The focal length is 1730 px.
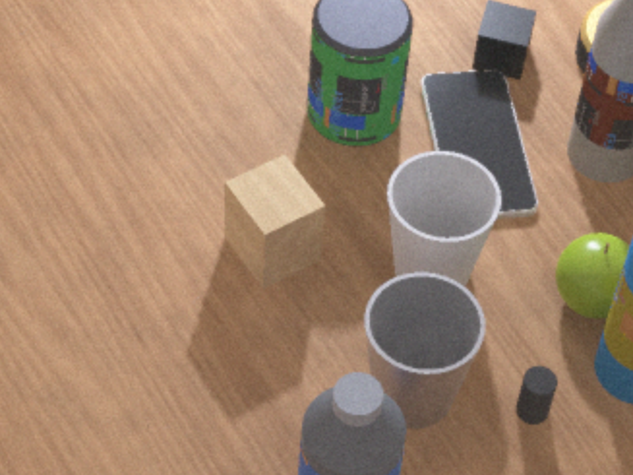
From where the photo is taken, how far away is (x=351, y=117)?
129.9 centimetres

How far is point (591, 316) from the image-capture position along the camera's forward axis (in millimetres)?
1227

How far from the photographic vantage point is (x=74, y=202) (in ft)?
4.227

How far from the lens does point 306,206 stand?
1214 millimetres

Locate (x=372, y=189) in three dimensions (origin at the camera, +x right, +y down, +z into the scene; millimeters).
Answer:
(42, -37, 1308)

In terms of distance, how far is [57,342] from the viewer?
1216 millimetres

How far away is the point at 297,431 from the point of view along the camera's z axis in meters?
1.182

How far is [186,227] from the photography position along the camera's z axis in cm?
127.9

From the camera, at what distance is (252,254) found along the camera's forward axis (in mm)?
1238

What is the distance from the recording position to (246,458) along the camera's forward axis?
1.168 meters
